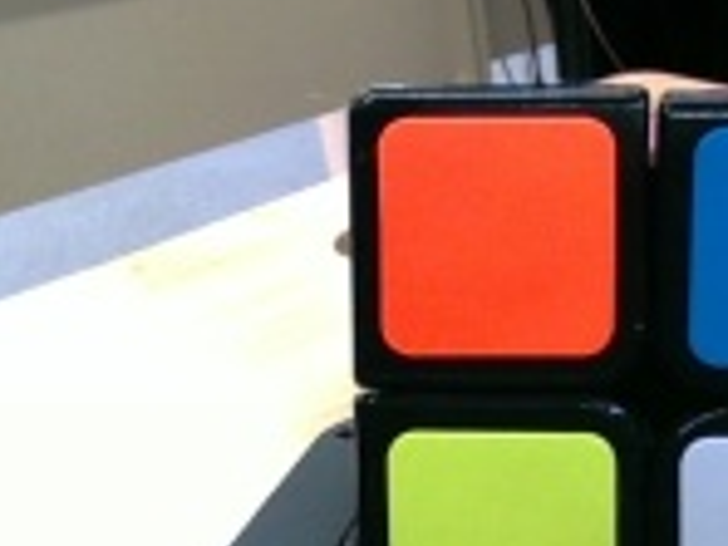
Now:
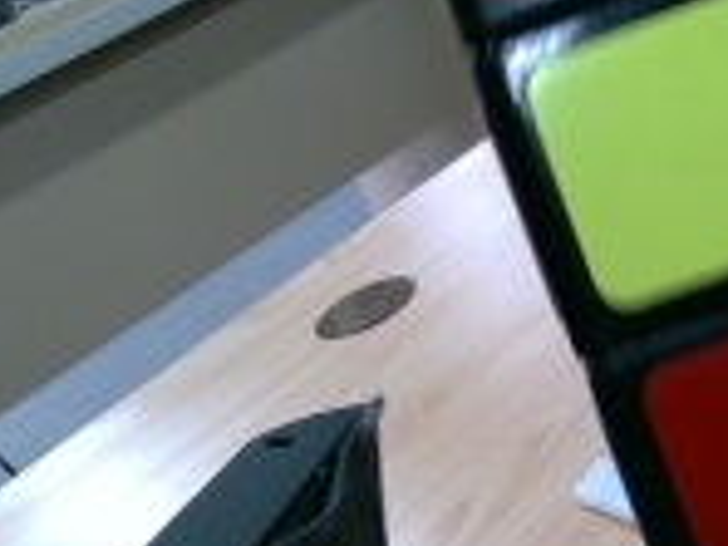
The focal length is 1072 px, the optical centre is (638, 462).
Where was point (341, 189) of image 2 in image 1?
[299, 124]
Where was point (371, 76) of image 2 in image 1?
[369, 19]
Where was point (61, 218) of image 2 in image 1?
[13, 66]
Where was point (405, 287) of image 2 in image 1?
hidden
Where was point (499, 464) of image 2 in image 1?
hidden
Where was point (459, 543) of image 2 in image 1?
hidden
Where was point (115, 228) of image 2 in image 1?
[68, 93]
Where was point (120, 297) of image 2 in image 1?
[53, 164]
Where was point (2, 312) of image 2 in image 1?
out of view
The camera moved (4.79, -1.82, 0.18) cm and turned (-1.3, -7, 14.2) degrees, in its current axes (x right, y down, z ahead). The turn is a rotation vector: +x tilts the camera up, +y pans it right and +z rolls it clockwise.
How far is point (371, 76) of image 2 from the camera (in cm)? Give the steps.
In image 1: (369, 19)
Lens distortion: small
Corrected for the turn = (369, 19) rotated by (1.3, 7, -14.2) degrees = (401, 66)
Parallax in x = 401 - 371 = 30 px
Pixels from centre = 401 - 638 = -237 px
Depth = (focal length * move right - pixels from centre * move ahead) / parallax = (1072 * 4.79 - (-237) * 0.18) / 30 = (5134.88 - (-42.66)) / 30 = 5177.54 / 30 = 172.6 cm
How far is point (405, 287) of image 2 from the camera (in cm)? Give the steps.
In image 1: hidden, so can't triangulate
Depth ≈ 47.8 cm
